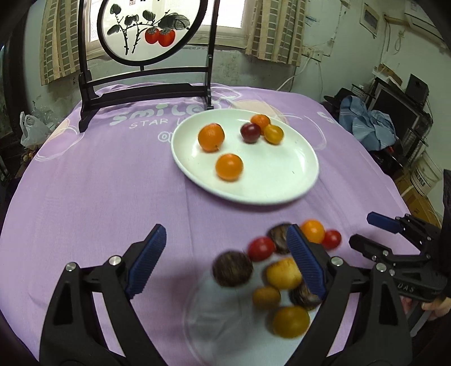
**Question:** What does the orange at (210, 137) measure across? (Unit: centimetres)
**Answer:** 4.4 cm

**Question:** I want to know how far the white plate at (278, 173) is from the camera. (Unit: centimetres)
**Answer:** 27.9 cm

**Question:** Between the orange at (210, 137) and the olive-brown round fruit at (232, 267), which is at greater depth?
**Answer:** the orange

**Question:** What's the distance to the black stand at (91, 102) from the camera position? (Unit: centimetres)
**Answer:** 33.6 cm

